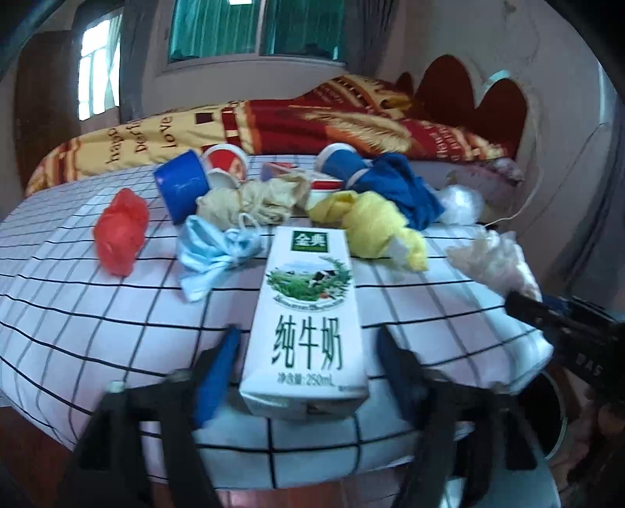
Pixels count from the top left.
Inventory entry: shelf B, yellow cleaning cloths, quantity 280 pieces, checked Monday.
Along the viewing direction, how far away is the spot at pixel (330, 93), in inches? -> ~50.8 inches
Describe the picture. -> A robot gripper faces a white milk carton on a table with a grid-patterned cover, with cups, crumpled cloths and plastic bags around it and a bed with a red and gold blanket behind.
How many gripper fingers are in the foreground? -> There are two gripper fingers in the foreground.
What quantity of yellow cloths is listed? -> 280 pieces
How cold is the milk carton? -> The photo can't show the carton's temperature, so I can't tell.
